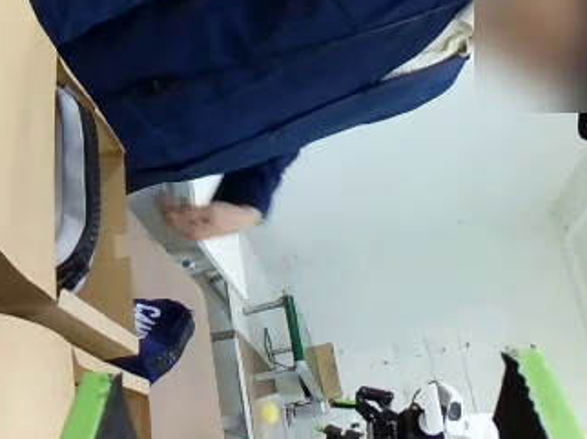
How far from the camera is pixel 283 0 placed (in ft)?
2.52

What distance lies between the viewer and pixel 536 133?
3.59 m

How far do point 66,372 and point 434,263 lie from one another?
378.5 cm

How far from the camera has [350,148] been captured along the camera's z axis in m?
3.69

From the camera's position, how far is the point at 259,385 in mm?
2725

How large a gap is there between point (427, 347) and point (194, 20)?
130.93 inches

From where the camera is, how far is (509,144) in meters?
3.66

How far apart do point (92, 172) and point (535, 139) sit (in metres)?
3.45

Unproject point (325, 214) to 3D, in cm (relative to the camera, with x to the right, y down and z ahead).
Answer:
(19.7, -3.4, 408.6)

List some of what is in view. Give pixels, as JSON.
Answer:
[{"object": "box", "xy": [0, 124]}]

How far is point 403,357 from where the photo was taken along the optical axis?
3805 millimetres

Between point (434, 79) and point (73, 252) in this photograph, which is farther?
point (434, 79)

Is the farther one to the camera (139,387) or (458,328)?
(458,328)

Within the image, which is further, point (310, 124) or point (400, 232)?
point (400, 232)

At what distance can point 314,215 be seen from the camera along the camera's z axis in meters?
4.11

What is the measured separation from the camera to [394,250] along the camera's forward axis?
4190mm

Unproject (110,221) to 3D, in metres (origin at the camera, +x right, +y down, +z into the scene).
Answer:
(-0.192, 0.002, 0.675)

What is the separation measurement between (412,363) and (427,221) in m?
0.92
